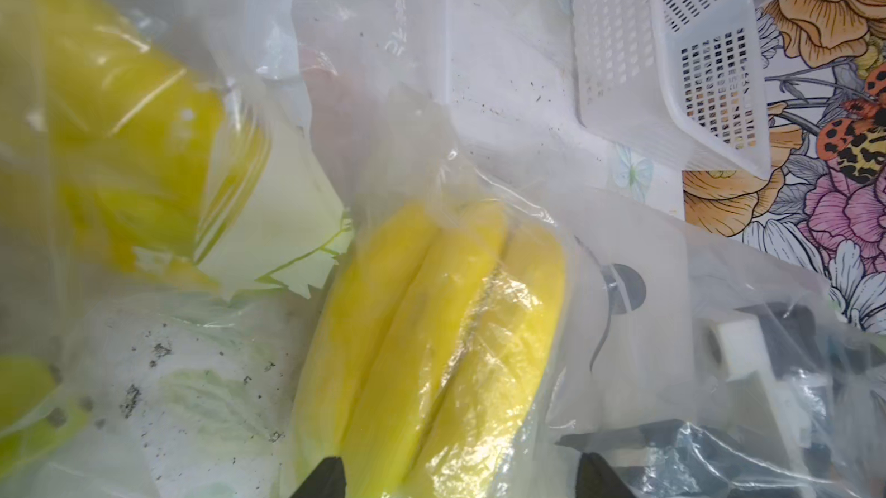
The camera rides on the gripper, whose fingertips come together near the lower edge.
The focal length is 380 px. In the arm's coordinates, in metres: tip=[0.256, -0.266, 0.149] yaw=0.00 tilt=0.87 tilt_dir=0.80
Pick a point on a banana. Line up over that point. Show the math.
Banana: at (427, 334)
Spot straight below the gripper: (343, 413)
Offset right in the picture ≈ 0.024 m
Offset up in the picture ≈ 0.031 m
Picture right, in the arm's axes = (cos(yaw), sin(yaw)) = (cos(0.00), sin(0.00)) = (1.000, 0.000)
Picture up, in the arm's axes = (-sin(yaw), cos(yaw)) = (0.000, 1.000)
Move = offset right × picture right + offset up × picture up = 0.024 × (1.000, 0.000) + 0.031 × (0.000, 1.000) = (0.024, 0.031) m
Goal = tip + move = (0.256, -0.266) + (0.024, 0.031) = (0.280, -0.235) m
Distance to move = √(0.024² + 0.031²) = 0.039 m
Lined up to begin with (within 0.02 m)? 0.039 ≥ 0.02, so no
